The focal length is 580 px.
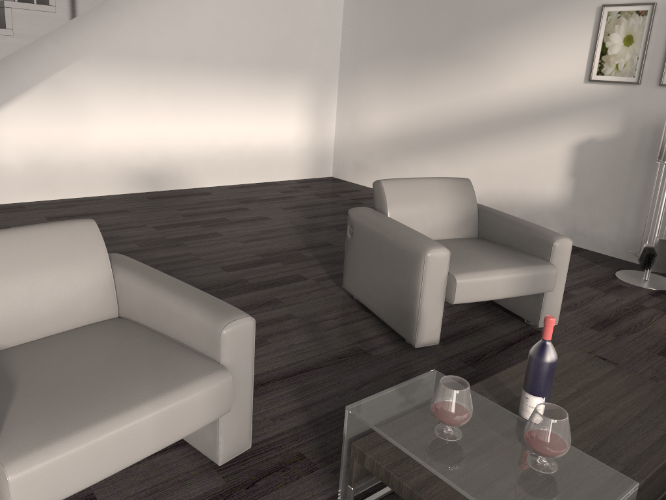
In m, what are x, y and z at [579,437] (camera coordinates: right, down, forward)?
(0.77, 0.65, 1.80)

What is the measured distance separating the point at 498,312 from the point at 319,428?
160cm

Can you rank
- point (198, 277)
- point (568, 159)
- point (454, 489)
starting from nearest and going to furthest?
point (454, 489)
point (198, 277)
point (568, 159)

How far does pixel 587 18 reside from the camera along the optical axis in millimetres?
4578

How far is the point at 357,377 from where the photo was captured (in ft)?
8.37

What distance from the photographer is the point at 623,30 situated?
4.37m

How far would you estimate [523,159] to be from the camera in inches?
203

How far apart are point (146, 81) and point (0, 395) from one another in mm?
4437

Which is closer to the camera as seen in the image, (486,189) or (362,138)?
(486,189)

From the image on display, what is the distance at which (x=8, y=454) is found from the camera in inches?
51.8

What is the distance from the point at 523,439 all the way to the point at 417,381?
14.9 inches

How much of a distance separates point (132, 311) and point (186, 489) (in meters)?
0.64

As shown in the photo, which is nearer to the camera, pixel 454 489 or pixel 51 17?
pixel 454 489

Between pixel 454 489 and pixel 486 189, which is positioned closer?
pixel 454 489

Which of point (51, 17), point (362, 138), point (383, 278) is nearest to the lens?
point (383, 278)

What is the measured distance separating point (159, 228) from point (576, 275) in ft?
10.4

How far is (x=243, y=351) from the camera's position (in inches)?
72.1

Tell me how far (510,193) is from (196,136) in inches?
125

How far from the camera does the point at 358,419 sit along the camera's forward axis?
5.70 ft

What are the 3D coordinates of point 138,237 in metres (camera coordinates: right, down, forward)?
(-1.45, 0.08, 4.28)

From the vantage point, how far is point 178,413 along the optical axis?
1591 mm

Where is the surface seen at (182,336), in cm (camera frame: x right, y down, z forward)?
(-49, 36, 189)

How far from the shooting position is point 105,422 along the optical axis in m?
1.45
